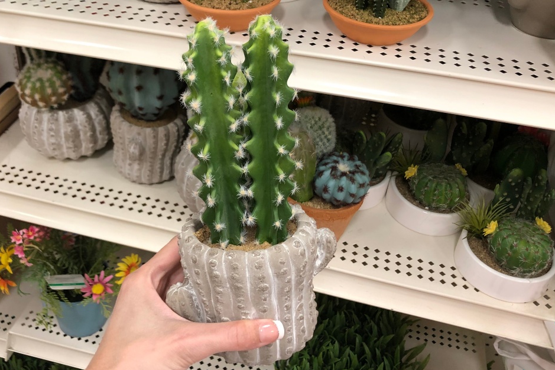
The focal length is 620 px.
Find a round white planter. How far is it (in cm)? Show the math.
Location: (499, 279)
Endpoints: (454, 260), (544, 292)
Apparent span = √((544 − 454)² + (292 − 260)²) = 96 px
Real span ≈ 10.3 cm
Depth = focal length × real span / apparent span = 620 × 10.3 / 96 = 66.5 cm
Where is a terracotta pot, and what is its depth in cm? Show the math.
Location: (332, 216)
Endpoints: (289, 202), (351, 217)
Apparent span = √((351 − 289)² + (217 − 202)²) = 64 px
Real span ≈ 7.2 cm
Depth = focal length × real span / apparent span = 620 × 7.2 / 64 = 69.8 cm
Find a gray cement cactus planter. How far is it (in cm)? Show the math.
Location: (255, 285)
Endpoints: (169, 291), (325, 266)
Apparent span = √((325 − 169)² + (291 − 266)²) = 158 px
Real span ≈ 12.8 cm
Depth = focal length × real span / apparent span = 620 × 12.8 / 158 = 50.2 cm
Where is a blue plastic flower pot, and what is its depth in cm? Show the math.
Location: (81, 318)
Endpoints: (57, 320), (106, 318)
Apparent span = √((106 − 57)² + (320 − 318)²) = 49 px
Real span ≈ 7.0 cm
Depth = focal length × real span / apparent span = 620 × 7.0 / 49 = 88.6 cm
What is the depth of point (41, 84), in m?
0.74
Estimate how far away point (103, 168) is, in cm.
81.7
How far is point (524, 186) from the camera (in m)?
0.69
